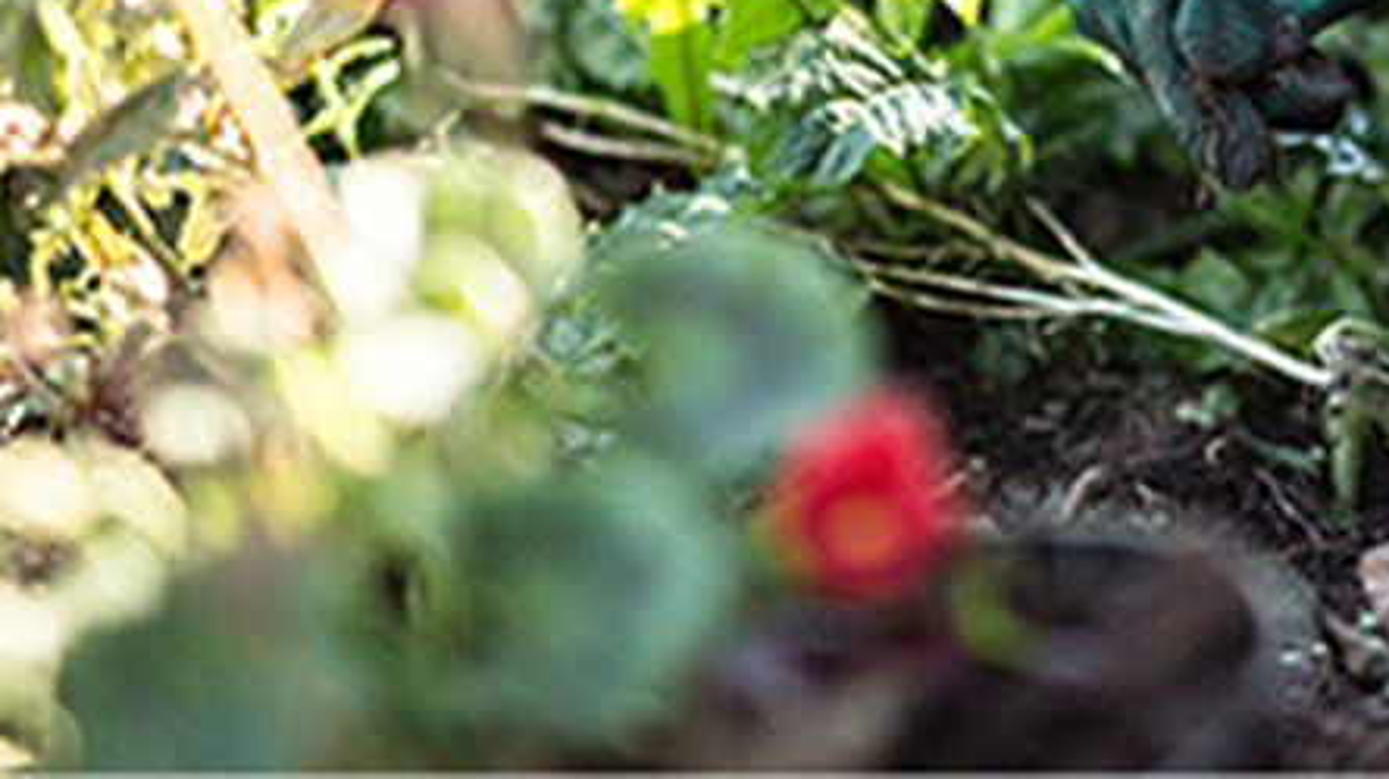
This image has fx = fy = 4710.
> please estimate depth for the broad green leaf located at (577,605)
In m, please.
The depth is 0.87 m.
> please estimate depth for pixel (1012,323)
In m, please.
The depth is 1.43 m.
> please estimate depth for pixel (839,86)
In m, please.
The depth is 1.33 m.
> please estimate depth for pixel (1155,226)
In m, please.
The depth is 1.52 m.
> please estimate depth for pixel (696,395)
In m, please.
The depth is 0.90 m.
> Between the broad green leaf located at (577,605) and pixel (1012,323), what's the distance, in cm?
I get 56 cm.
